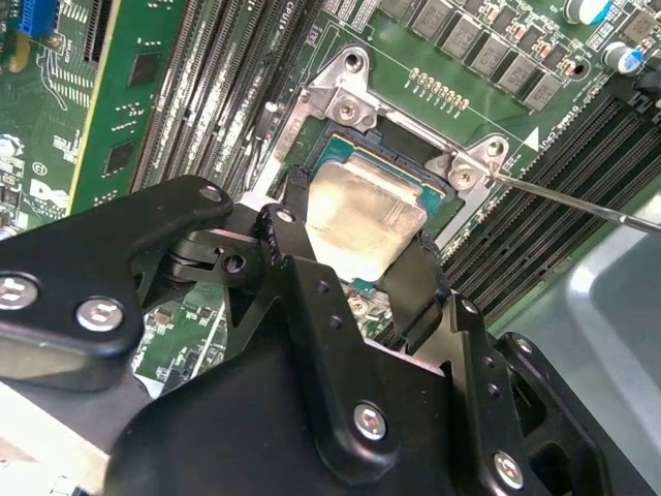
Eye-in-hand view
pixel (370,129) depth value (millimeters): 135
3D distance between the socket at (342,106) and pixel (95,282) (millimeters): 89
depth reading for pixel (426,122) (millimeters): 134
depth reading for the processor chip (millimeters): 143
